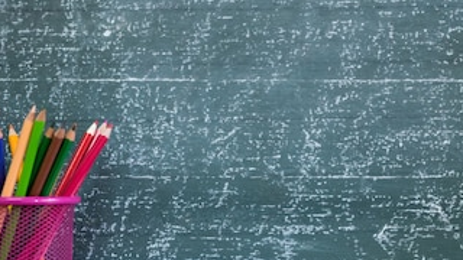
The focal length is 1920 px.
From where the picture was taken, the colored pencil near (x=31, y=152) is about 145 centimeters away.
